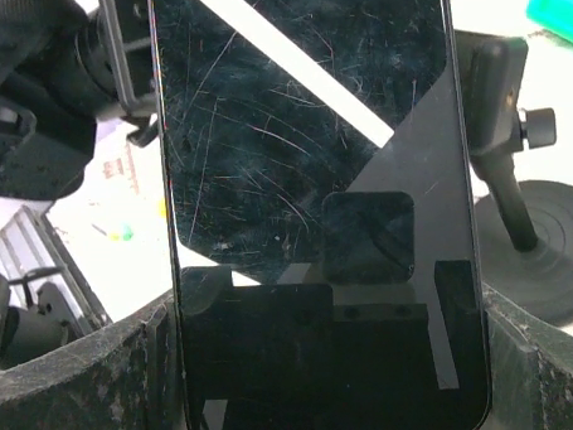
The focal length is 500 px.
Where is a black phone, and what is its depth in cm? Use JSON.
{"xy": [334, 337], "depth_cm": 10.6}
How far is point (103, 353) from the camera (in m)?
0.087
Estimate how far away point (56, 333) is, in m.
0.512
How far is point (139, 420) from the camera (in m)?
0.094
